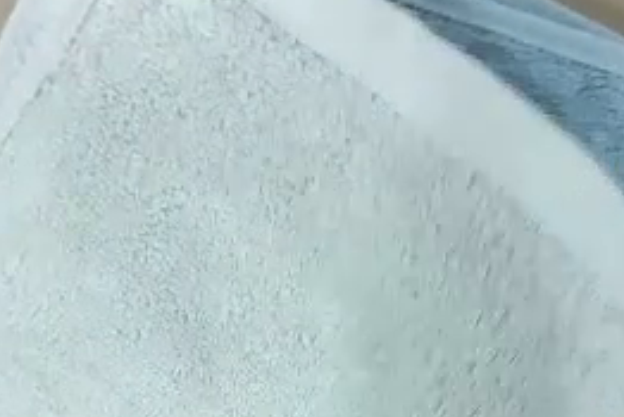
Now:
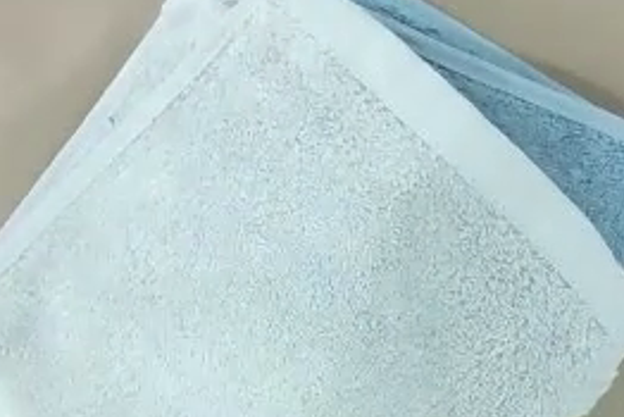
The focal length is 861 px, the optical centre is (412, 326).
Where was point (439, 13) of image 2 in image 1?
out of view
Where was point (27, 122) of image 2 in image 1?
out of view
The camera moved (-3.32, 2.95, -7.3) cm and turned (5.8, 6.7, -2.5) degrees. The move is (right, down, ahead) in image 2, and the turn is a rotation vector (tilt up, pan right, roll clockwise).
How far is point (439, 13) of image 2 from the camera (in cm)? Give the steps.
Match in image 1: out of view, so can't triangulate
Depth ≈ 29.9 cm
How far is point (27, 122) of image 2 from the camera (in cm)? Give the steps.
Match in image 1: out of view, so can't triangulate
Depth ≈ 29.7 cm
